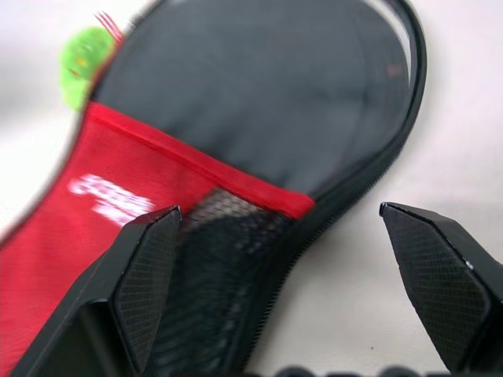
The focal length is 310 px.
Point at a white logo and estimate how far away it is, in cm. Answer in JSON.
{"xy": [118, 204], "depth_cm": 15.1}
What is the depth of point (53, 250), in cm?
15.0
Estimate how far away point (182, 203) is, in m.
0.144
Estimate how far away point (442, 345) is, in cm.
7.2
